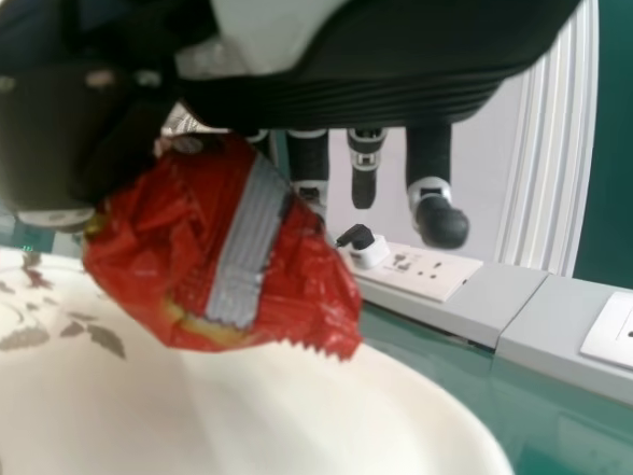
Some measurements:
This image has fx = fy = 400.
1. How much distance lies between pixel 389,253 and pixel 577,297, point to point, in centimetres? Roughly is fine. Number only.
22
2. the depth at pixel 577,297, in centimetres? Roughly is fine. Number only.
32
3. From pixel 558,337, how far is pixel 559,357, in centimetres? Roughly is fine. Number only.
2
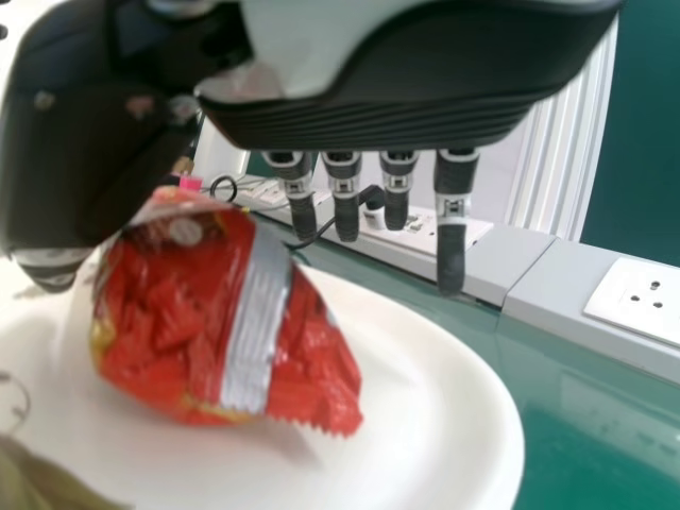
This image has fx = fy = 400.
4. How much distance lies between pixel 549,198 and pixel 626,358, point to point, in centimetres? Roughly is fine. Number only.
20
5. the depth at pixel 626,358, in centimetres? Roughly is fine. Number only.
27
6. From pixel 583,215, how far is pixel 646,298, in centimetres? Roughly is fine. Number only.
12
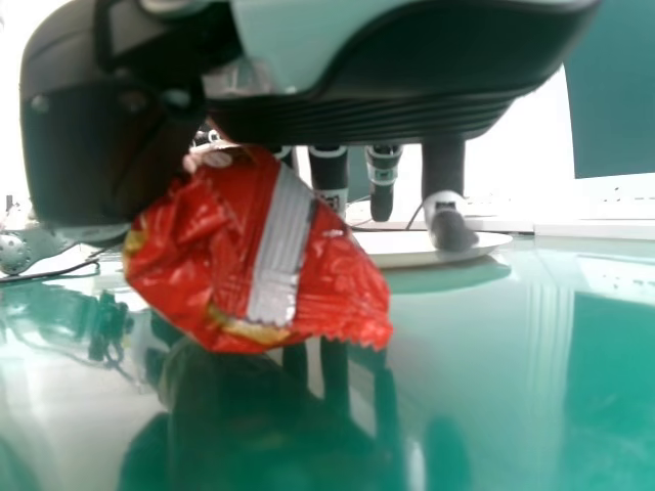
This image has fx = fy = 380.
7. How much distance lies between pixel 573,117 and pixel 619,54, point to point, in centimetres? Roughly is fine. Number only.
13
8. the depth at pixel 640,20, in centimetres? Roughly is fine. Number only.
38
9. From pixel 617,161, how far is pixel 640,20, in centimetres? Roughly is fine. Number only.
21
